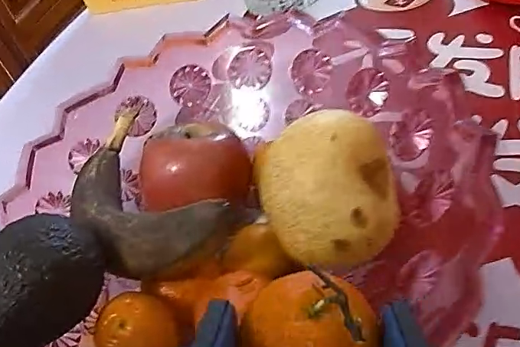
If the red apple and the yellow pear were accidentally swapped, on which side of the yellow pear would the red apple then be, right or left? Right.
If the red apple tows the yellow pear behind it, which way is the pair heading in the image, right or left? Left.
